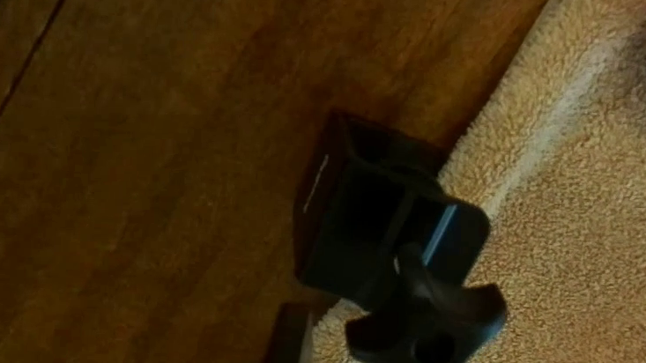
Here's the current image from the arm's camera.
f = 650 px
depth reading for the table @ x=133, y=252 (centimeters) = 27.9
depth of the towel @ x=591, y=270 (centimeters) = 28.9
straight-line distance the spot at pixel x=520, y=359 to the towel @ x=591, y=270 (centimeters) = 5.7
